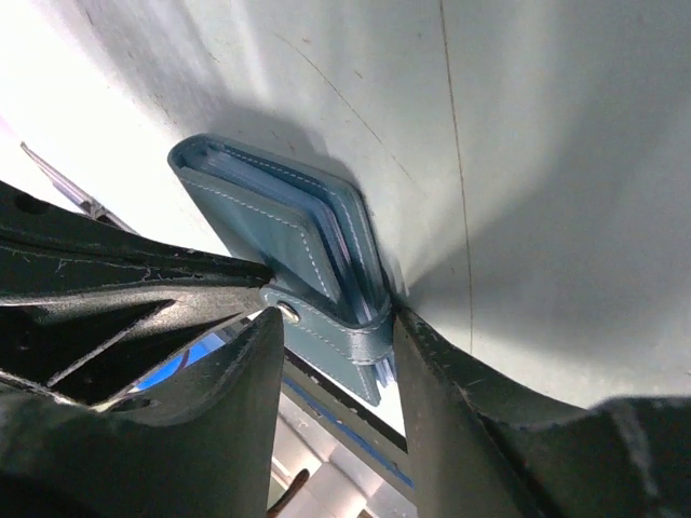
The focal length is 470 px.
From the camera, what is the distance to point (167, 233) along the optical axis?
0.338 metres

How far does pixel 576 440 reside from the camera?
39mm

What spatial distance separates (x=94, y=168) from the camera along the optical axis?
1.221 feet

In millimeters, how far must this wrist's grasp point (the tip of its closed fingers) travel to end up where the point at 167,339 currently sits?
67

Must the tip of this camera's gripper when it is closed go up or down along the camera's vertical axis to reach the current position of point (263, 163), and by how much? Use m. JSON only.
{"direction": "up", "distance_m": 0.046}

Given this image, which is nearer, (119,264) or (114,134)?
(119,264)

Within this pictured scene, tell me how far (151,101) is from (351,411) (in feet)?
0.716

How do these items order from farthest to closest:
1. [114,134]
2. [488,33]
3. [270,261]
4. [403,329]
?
[114,134], [270,261], [403,329], [488,33]

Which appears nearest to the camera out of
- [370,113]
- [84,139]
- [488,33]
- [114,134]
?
[488,33]

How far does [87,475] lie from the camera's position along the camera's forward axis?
37mm

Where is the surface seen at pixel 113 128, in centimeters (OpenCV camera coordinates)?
(-12.3, -6.9, 24.4)

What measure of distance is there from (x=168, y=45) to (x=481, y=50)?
105 millimetres

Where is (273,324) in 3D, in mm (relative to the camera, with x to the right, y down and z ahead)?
(-19, 18, 125)

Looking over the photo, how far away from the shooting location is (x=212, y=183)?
0.142 metres

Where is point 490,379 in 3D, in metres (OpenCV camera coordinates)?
(0.027, 0.022, 0.087)

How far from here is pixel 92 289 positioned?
5.23 inches

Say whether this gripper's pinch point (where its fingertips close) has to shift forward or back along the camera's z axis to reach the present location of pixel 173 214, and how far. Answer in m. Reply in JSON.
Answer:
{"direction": "forward", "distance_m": 0.131}

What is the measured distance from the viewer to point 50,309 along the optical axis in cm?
14.3

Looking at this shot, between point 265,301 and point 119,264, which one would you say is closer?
point 119,264

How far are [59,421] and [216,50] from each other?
0.110 m

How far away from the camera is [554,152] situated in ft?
0.237

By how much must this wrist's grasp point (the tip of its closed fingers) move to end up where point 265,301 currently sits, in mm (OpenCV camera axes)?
(-27, -2, 20)

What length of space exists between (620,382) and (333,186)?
0.258ft

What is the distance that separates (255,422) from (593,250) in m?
0.070

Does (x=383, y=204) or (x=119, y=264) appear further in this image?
(x=119, y=264)

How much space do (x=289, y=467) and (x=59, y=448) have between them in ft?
2.231

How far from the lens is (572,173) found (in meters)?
0.072
